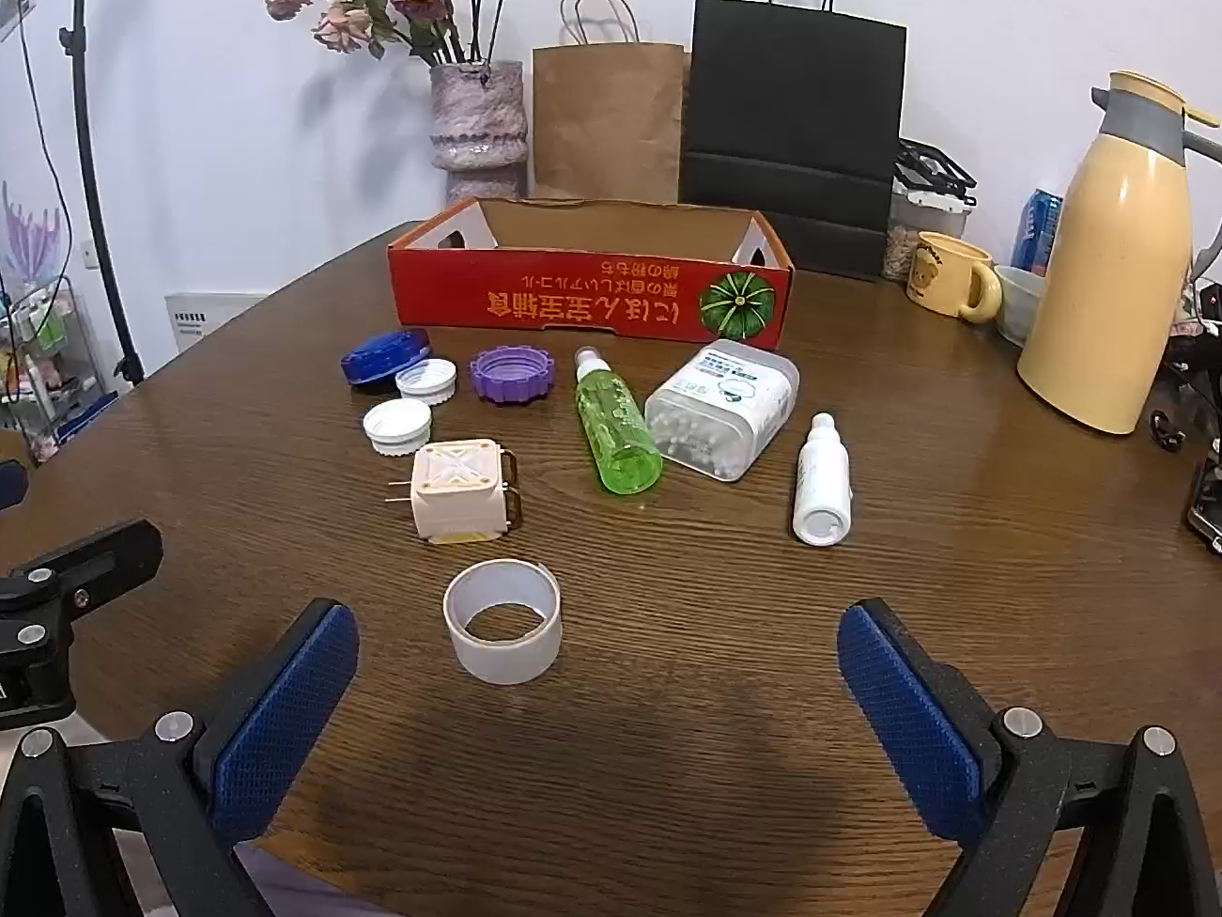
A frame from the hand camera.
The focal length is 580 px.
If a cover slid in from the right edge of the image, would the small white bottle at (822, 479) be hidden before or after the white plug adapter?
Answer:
Before
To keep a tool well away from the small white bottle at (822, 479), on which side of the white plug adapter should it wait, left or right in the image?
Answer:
Left
